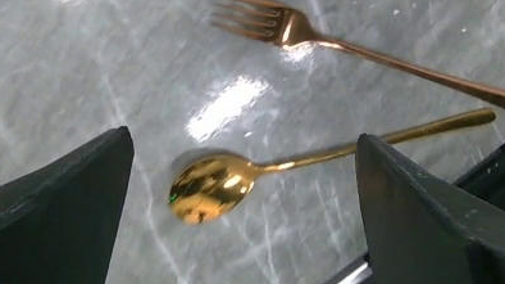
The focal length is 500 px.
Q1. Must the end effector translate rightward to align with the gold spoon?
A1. no

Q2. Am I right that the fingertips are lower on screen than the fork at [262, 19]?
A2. yes

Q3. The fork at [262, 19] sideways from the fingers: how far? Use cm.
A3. right: 0.4

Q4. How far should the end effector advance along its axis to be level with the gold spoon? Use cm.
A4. 6.5

